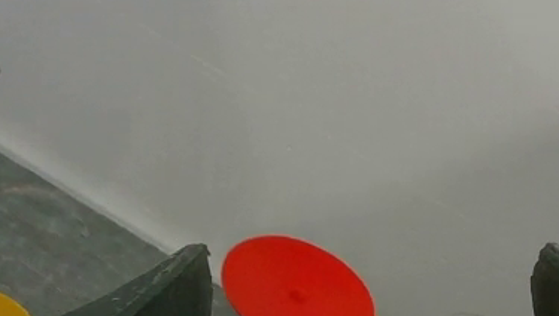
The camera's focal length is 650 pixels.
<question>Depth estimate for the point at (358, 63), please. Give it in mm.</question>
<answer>Close to 704 mm.</answer>
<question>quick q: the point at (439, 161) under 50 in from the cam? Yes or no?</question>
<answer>Yes.</answer>
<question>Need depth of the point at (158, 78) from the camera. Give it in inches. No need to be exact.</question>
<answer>Maybe 32 in.</answer>
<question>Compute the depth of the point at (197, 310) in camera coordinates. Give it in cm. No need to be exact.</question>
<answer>14 cm, roughly.</answer>
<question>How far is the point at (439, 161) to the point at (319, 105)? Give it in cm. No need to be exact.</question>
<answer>Approximately 15 cm.</answer>
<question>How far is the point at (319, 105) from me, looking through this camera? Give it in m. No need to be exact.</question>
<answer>Approximately 0.74 m.</answer>
